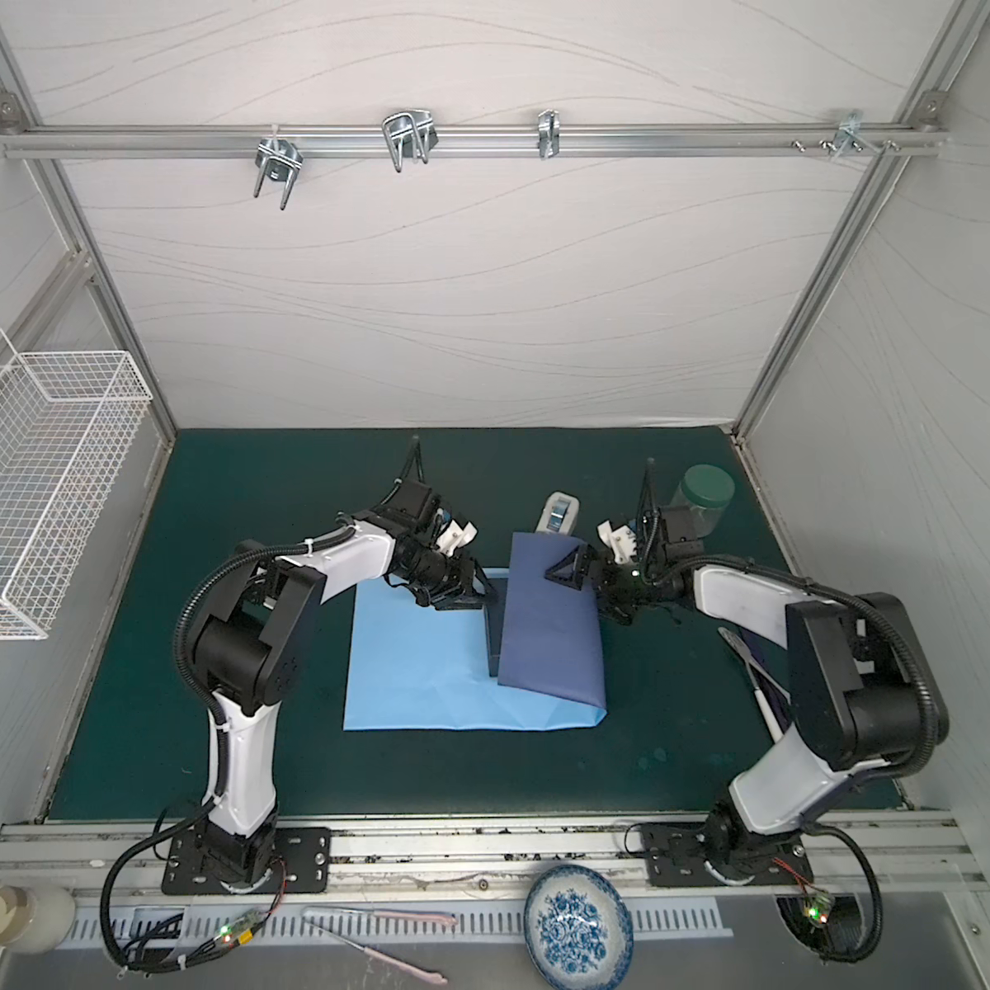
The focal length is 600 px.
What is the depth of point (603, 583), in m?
0.848
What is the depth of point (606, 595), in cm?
85.3
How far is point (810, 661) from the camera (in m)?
0.502
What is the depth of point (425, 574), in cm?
84.4
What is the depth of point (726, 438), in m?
1.255
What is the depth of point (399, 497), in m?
0.833
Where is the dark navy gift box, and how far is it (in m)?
(494, 609), 0.913 m
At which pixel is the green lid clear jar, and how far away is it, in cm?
(706, 490), 100.9 cm
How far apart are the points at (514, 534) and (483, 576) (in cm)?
12.1
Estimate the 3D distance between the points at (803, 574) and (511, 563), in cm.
56.1
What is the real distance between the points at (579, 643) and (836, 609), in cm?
39.8
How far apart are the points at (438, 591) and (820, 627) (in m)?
0.475
